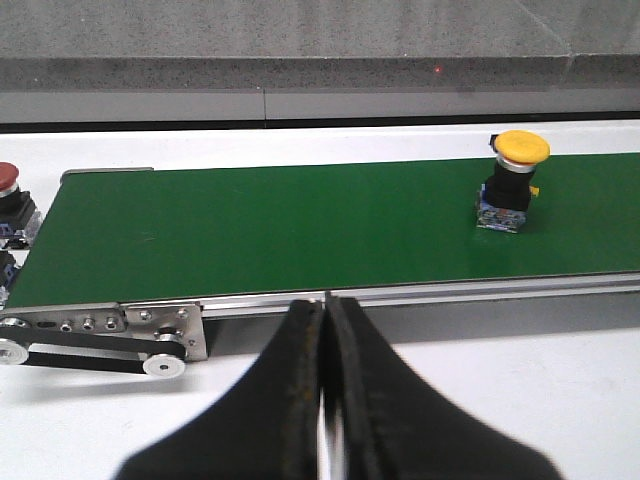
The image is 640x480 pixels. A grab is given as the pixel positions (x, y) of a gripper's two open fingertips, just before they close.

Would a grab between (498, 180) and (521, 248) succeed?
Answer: No

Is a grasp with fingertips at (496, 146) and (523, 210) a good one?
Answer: Yes

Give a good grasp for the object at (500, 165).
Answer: [[472, 166], [552, 188]]

